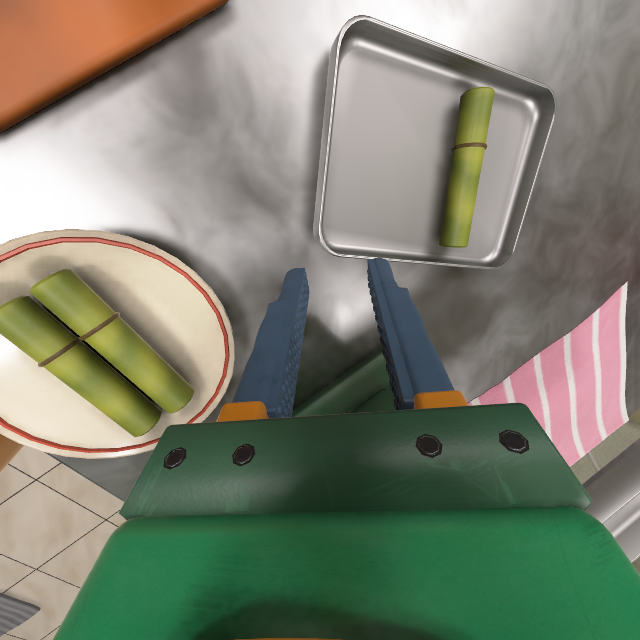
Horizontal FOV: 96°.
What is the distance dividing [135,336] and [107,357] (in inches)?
0.79

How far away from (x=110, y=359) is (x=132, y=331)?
22mm

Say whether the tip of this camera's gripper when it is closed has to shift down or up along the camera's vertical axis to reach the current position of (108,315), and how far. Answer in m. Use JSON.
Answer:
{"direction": "down", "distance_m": 0.022}

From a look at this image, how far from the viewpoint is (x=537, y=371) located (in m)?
0.375

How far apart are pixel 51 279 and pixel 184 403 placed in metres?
0.110

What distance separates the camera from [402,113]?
8.66 inches

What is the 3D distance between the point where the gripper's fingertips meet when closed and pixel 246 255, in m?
0.090

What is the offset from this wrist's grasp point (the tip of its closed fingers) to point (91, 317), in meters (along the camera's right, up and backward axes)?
(-0.150, -0.024, -0.008)

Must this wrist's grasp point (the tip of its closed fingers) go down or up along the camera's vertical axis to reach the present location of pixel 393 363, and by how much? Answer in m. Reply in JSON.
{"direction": "down", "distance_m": 0.039}

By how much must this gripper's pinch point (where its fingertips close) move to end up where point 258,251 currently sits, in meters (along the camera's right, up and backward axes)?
(-0.058, 0.028, -0.057)

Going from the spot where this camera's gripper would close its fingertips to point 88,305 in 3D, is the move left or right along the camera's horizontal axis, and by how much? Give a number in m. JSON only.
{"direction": "left", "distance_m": 0.151}

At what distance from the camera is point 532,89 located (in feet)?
0.769

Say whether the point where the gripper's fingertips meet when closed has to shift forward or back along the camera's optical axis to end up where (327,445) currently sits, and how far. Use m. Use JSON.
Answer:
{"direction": "back", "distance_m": 0.108}

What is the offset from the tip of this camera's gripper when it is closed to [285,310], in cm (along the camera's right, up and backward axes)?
(-2.5, -2.1, 4.1)

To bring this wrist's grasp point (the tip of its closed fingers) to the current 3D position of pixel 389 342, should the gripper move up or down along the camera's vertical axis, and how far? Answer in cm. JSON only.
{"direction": "down", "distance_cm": 3.3}

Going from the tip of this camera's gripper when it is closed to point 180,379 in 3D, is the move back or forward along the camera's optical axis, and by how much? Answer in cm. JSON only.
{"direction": "forward", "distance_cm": 4.6}

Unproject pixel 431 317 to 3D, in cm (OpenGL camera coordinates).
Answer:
(11.5, 0.3, -29.5)

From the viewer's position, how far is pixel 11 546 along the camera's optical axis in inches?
40.88

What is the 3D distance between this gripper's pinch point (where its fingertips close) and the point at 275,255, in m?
0.081

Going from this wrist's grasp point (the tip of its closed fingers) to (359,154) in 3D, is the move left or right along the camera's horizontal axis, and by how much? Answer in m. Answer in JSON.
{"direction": "right", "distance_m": 0.020}
